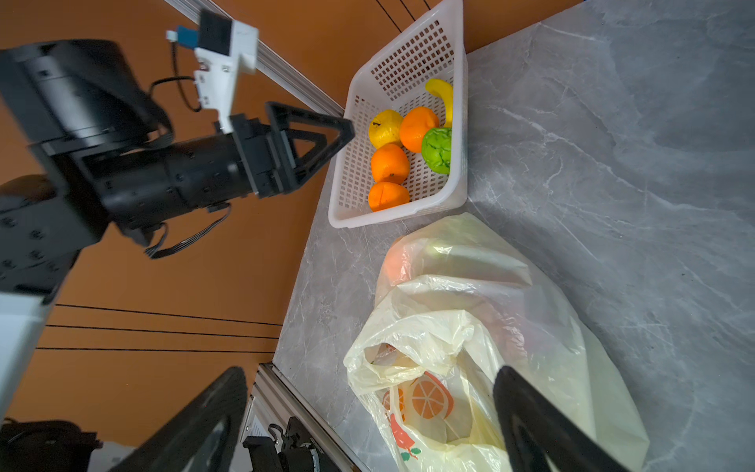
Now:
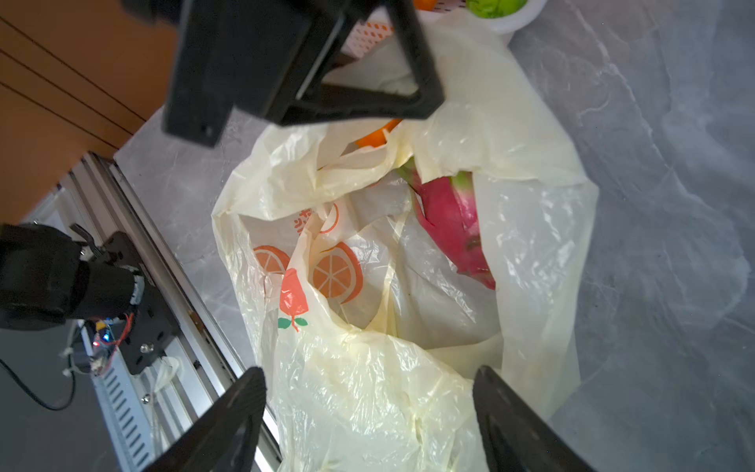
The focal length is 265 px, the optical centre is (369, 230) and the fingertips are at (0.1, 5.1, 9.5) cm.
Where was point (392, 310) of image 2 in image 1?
[480, 415]
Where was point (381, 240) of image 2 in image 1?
[450, 357]
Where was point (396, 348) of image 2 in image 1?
[482, 453]
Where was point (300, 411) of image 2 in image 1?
out of view
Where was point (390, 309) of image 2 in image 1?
[477, 415]
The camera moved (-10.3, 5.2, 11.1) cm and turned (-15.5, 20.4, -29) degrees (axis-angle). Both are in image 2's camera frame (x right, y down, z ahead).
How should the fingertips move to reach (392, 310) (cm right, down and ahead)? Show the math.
Same point in image 1: (480, 415)
Lens distortion: small, but non-square pixels can throw off triangulation
Depth by eye ~ 26.2 cm
Right of the camera ~ 2.3 cm
Down from the camera ~ 7.4 cm
From the fingertips = (right, down, depth) - fingertips = (2.3, 7.4, 26.2) - (0.1, 5.1, 9.5) = (2.2, 2.3, 16.7) cm
Between the fingers? no
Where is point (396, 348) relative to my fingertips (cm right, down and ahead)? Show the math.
Same point in image 1: (482, 453)
Lens distortion: small, but non-square pixels can throw off triangulation
Depth by eye ~ 19.0 cm
Right of the camera ~ 1.9 cm
Down from the camera ~ 7.9 cm
From the fingertips = (right, down, depth) - fingertips = (1.9, 7.9, 19.0) - (0.1, 5.1, 9.5) = (1.8, 2.8, 9.5) cm
Between the fingers? no
